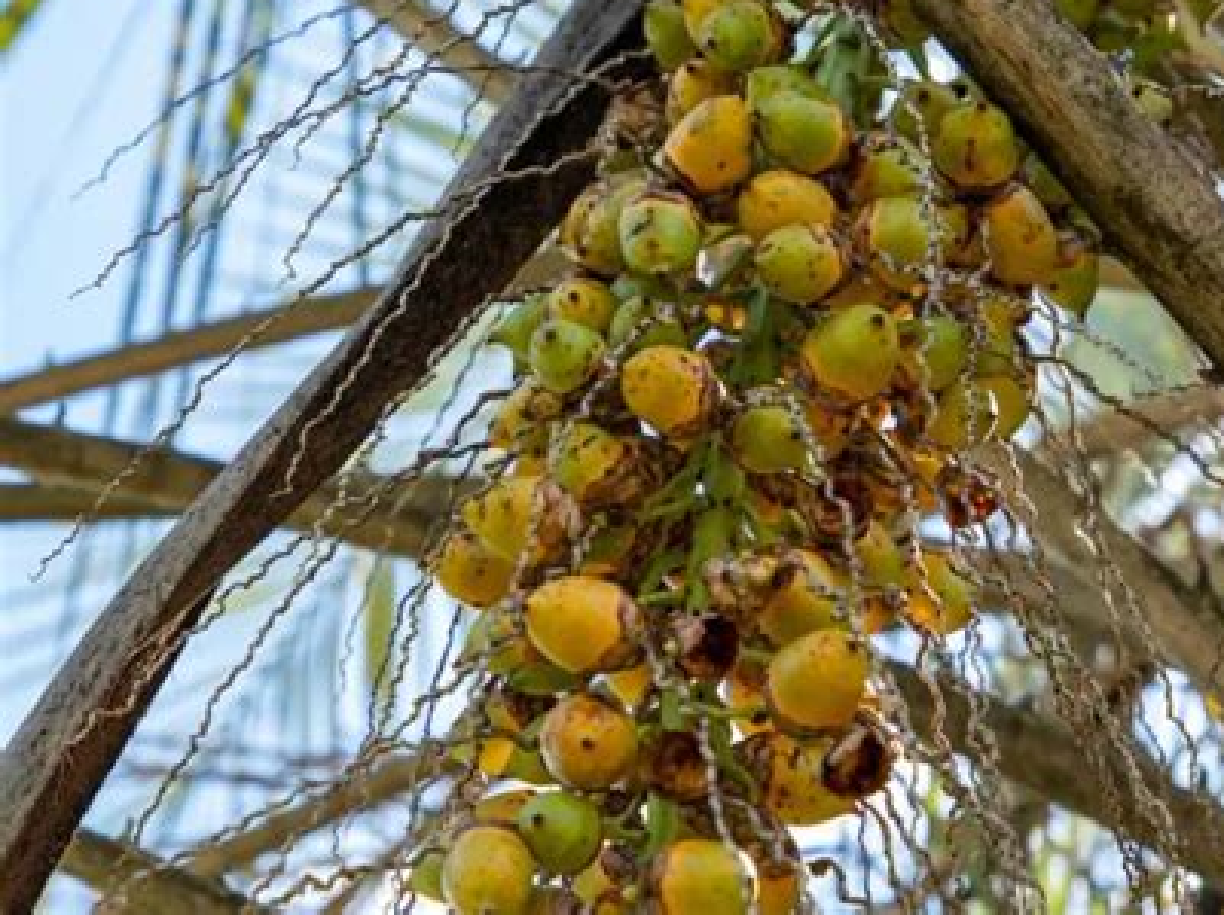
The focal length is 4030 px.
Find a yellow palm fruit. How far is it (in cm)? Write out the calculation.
Position in the image: (911, 236)
Endpoints: (856, 242), (969, 230)
Size in pixels = sqrt((969 - 856)^2 + (242 - 230)^2) = 114 px
Physical size: about 4.0 cm
Depth = focal length * physical size / size in pixels = 4030 * 4.0 / 114 = 141.4 cm
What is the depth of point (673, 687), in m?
1.314
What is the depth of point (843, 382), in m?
1.393
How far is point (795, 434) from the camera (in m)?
1.372
